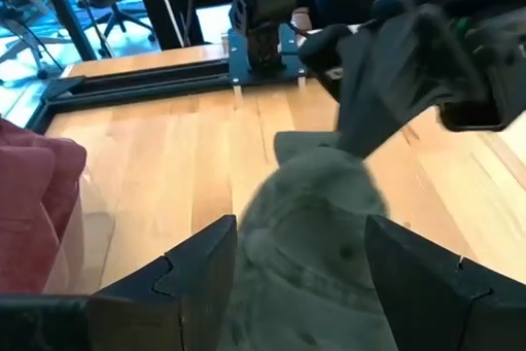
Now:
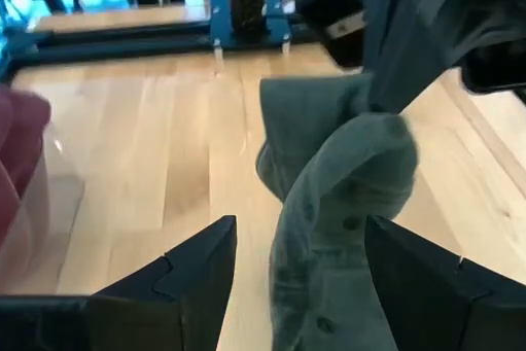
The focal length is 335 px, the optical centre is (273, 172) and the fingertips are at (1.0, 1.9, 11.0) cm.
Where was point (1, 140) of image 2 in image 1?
[44, 188]
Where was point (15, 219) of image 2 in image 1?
[56, 260]
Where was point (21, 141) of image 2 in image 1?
[60, 187]
